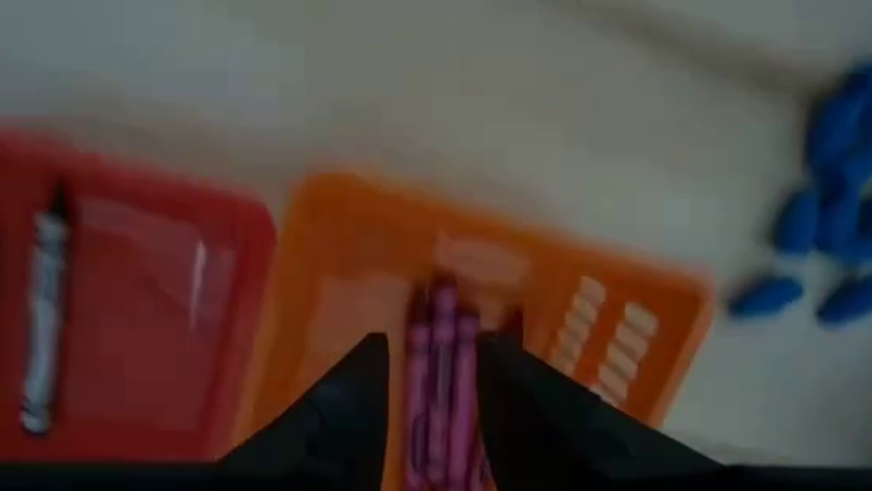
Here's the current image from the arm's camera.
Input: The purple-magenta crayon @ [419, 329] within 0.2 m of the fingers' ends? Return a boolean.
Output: True
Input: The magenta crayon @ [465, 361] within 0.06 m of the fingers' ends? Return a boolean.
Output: False
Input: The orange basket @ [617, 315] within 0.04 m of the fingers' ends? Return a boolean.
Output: False
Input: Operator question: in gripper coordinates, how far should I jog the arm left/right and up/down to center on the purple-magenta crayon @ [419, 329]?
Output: 0.001 m right and 0.031 m down
